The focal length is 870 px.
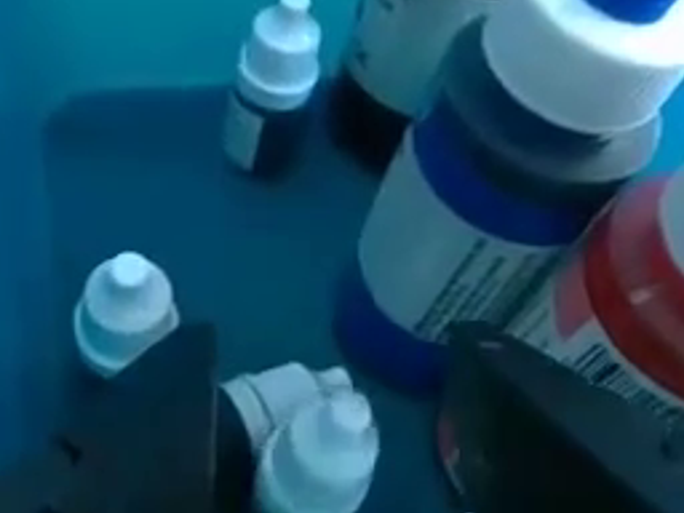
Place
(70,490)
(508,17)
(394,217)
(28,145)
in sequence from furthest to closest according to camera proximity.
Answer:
(28,145)
(394,217)
(508,17)
(70,490)

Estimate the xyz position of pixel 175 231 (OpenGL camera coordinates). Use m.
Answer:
(-0.038, 0.006, -0.194)

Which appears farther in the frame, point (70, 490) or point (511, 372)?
point (511, 372)

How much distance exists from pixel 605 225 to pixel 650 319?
0.61 inches

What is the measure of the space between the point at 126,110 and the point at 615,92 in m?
0.129

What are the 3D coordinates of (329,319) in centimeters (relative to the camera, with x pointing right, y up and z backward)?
(-0.3, -1.4, -19.2)

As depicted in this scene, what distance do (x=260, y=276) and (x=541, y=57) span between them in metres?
0.095

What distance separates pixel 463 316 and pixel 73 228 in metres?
0.088

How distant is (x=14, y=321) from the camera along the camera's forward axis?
17.4cm

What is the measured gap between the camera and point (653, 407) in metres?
0.123

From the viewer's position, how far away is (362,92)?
0.199 meters

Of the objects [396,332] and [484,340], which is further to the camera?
[396,332]

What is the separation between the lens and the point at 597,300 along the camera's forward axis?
123 mm

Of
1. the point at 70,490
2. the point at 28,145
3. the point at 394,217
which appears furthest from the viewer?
the point at 28,145

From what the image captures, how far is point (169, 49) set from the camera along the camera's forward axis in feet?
0.679

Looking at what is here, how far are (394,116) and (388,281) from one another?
0.051 meters

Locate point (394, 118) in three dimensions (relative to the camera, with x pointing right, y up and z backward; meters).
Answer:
(0.012, 0.032, -0.200)

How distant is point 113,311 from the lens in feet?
0.452

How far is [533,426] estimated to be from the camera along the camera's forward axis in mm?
83

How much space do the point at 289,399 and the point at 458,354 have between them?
62mm

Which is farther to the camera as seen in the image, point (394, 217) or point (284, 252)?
point (284, 252)

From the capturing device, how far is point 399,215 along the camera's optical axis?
15.1 centimetres

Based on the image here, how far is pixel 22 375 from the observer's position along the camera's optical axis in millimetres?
168
